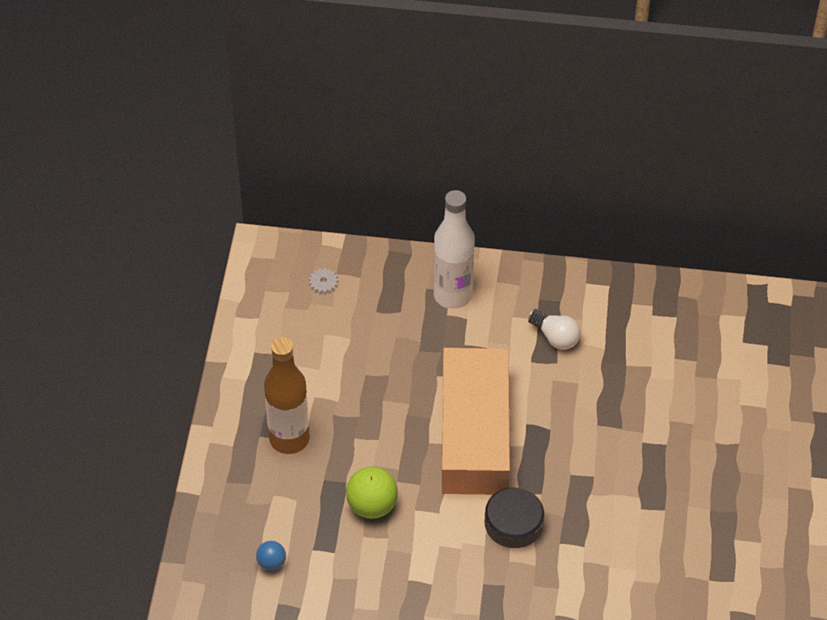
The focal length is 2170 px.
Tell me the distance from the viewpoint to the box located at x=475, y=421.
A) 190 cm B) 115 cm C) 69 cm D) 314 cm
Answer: D)
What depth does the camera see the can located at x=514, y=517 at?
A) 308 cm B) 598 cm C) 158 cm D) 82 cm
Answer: A)
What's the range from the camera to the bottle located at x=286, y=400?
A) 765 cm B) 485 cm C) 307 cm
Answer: C)
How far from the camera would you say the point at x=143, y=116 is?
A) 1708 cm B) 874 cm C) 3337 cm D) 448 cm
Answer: D)
